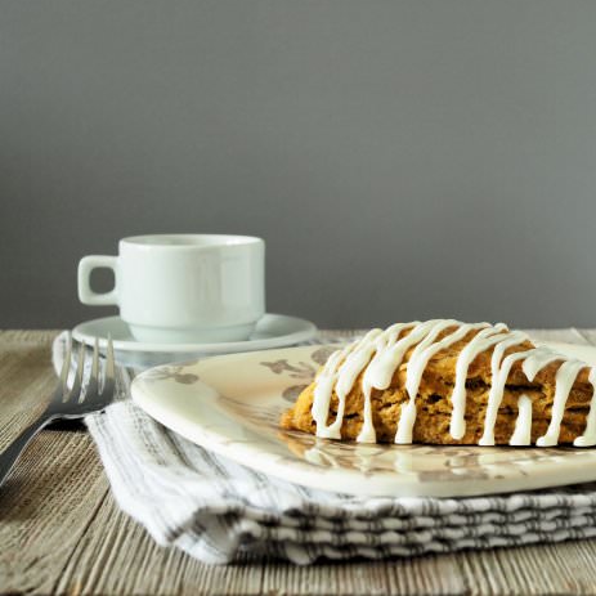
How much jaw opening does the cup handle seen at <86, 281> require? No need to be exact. Just about 2 centimeters.
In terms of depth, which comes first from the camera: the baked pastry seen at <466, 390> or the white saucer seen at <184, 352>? Closer: the baked pastry
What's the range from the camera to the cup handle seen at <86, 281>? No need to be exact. 83 centimeters or so.
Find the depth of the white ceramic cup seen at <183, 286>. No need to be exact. About 78 centimeters from the camera.
